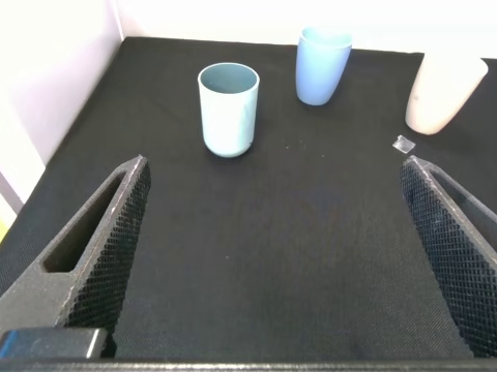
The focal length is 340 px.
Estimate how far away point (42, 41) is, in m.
0.418
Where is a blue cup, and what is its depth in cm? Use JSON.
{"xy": [321, 65], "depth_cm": 46.7}
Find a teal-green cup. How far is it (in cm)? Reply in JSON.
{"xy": [229, 109], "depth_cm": 37.6}
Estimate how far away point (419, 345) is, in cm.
28.7
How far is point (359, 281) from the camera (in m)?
0.325
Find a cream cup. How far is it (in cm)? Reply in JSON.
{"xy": [444, 93], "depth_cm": 43.3}
